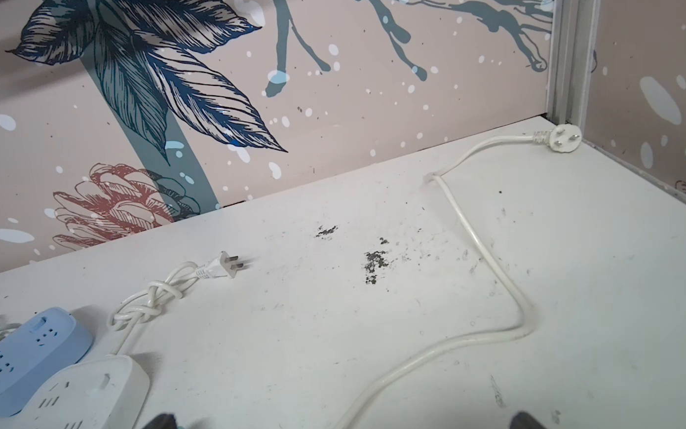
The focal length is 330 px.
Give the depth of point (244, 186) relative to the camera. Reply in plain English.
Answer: It's about 569 mm away.
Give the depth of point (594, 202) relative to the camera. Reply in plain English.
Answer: It's about 328 mm away.
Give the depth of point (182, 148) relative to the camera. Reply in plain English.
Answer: It's about 537 mm away.
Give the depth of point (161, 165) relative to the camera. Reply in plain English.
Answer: It's about 546 mm away.
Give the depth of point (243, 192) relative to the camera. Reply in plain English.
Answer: It's about 574 mm away.
